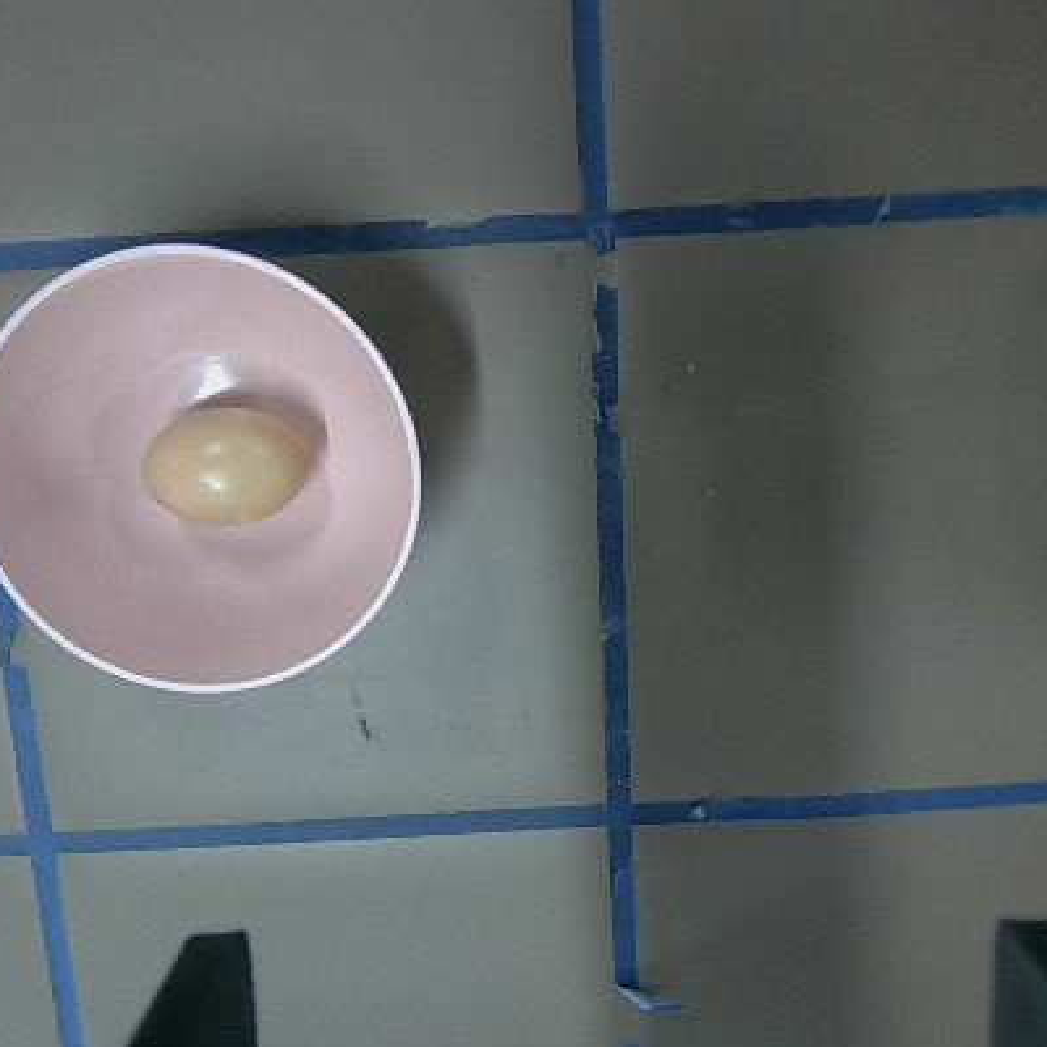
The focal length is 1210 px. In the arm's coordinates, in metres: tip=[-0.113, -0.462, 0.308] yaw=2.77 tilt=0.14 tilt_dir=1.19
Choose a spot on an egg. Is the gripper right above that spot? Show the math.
Egg: pixel (226, 467)
Where the gripper would land: (553, 476)
Error right in the picture ≈ -0.114 m
Error up in the picture ≈ 0.012 m
Picture right, in the arm's axes = (cos(yaw), sin(yaw)) = (cos(2.77), sin(2.77)) = (-0.932, 0.363)
Picture up, in the arm's axes = (-sin(yaw), cos(yaw)) = (-0.363, -0.932)
Move = error right · picture right + error up · picture up = -0.114 · (-0.932, 0.363) + 0.012 · (-0.363, -0.932) = (0.102, -0.053) m
New position = tip + move = (-0.113, -0.462) + (0.102, -0.053) = (-0.011, -0.515) m
Distance to move = √(0.102² + (-0.053)²) = 0.115 m
Lined up (within 0.02 m)? 0.115 ≥ 0.02, so no
